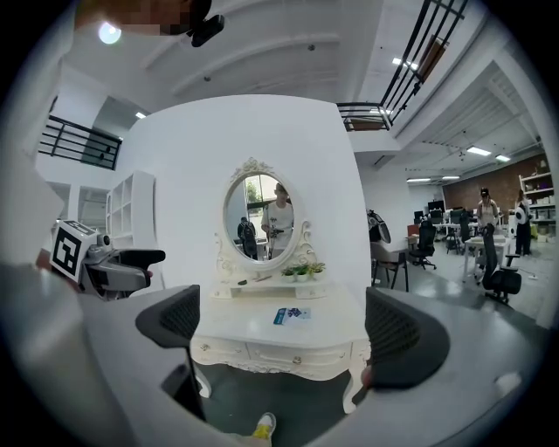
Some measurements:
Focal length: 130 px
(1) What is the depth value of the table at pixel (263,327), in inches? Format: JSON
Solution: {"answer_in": 17.7}
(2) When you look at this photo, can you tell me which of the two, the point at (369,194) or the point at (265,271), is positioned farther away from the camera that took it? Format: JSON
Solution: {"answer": "point at (369,194)"}
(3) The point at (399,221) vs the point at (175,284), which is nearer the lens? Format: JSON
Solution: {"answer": "point at (175,284)"}
